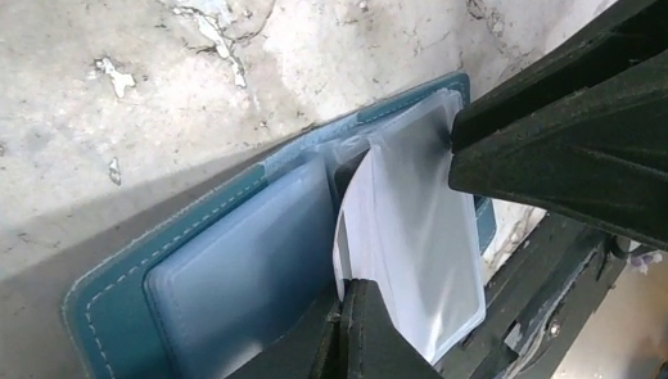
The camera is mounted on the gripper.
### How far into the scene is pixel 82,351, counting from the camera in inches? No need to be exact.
~4 in.

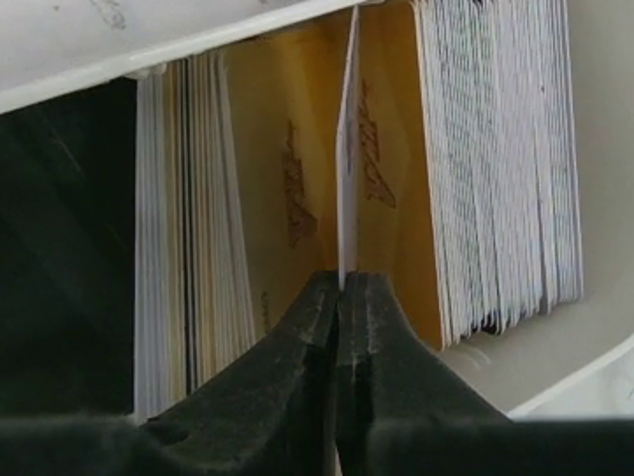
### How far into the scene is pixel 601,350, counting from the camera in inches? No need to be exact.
~7 in.

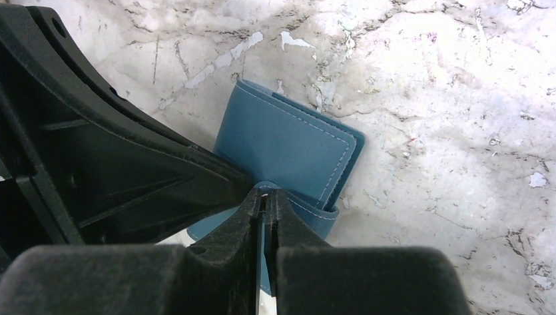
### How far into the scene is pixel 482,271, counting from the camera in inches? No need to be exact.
~5 in.

